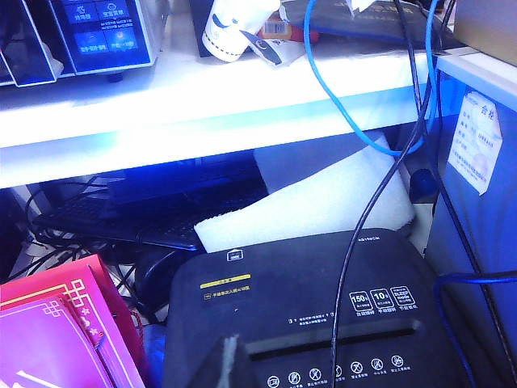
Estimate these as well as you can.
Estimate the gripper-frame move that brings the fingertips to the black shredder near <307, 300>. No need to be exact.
Move the gripper 6 cm right, 26 cm down and 24 cm forward.
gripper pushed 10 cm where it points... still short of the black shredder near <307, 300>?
Yes.
